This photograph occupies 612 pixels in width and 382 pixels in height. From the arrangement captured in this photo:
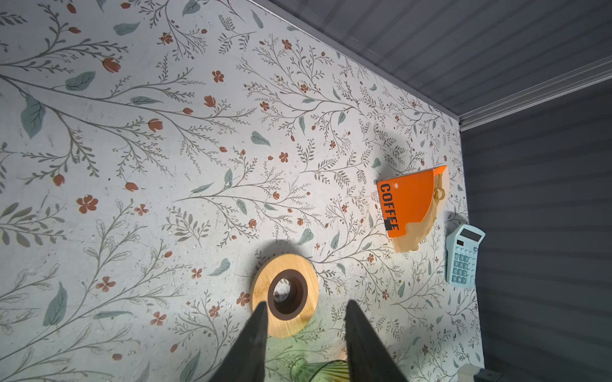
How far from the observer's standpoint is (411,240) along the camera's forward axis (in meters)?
0.404

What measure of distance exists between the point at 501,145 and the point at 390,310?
603 millimetres

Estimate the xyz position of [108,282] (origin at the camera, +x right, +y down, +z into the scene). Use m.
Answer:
(-0.204, 0.088, 0.221)

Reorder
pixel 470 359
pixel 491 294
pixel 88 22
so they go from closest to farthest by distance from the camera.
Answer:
1. pixel 88 22
2. pixel 470 359
3. pixel 491 294

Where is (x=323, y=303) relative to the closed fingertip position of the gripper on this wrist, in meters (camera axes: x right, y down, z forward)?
(0.028, 0.119, 0.253)

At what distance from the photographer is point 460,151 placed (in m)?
0.665

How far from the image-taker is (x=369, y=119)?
0.466 meters

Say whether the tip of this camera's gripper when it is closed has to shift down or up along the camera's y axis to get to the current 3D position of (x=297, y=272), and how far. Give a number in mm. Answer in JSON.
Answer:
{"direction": "down", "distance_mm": 56}

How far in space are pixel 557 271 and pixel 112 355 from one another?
0.872 meters

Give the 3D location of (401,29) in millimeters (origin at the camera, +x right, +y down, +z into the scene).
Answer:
(199, -315, 446)

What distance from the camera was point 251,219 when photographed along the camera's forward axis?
306mm

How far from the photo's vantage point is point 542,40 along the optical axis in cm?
45.3

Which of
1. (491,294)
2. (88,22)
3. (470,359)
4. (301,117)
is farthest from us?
(491,294)

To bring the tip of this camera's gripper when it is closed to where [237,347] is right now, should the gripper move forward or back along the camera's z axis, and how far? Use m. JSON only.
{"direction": "back", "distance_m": 0.026}

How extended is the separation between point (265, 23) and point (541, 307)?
0.878m

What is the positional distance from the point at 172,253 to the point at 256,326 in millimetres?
225

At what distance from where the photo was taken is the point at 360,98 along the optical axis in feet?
1.510

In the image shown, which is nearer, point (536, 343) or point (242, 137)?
point (242, 137)

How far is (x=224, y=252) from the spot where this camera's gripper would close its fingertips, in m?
0.217

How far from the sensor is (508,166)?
0.632 metres

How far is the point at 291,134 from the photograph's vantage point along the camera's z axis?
361 millimetres

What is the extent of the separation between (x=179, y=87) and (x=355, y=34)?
1.237 ft

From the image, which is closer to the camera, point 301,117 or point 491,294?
point 301,117

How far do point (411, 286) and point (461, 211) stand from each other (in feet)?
0.996

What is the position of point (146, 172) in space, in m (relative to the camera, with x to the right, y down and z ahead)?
(-0.187, -0.021, 0.251)

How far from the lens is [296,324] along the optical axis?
292 millimetres
